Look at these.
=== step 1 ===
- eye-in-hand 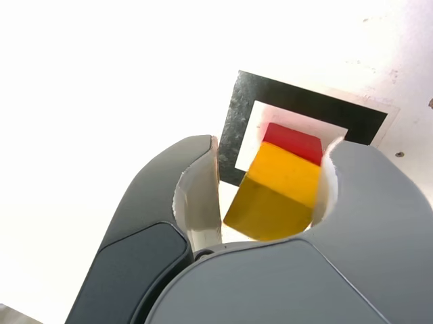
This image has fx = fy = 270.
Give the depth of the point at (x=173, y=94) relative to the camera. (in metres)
about 0.216 metres
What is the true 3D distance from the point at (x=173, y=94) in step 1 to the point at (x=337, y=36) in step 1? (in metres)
about 0.125 metres
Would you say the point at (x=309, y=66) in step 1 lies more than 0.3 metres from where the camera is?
no
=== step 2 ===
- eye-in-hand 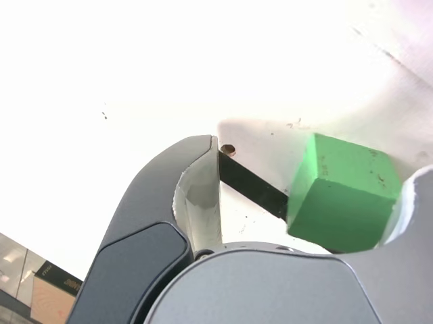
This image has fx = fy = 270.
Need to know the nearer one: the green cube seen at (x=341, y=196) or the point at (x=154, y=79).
the green cube seen at (x=341, y=196)
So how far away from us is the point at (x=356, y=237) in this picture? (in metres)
about 0.122 metres
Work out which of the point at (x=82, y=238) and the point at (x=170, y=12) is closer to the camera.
the point at (x=170, y=12)
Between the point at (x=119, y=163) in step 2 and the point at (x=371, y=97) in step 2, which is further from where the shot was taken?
the point at (x=119, y=163) in step 2
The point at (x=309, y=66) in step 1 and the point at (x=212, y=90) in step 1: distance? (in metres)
about 0.071 metres
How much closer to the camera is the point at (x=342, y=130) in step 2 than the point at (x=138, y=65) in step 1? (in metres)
0.077 metres
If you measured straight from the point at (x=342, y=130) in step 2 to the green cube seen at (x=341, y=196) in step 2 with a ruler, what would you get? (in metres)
about 0.041 metres
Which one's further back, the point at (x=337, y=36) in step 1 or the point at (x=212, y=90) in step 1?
the point at (x=212, y=90) in step 1
